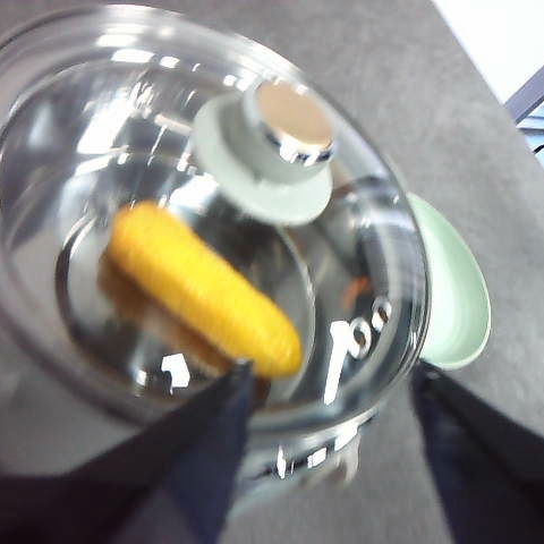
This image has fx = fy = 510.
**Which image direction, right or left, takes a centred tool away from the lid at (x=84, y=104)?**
right

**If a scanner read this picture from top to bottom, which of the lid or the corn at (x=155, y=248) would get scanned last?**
the corn

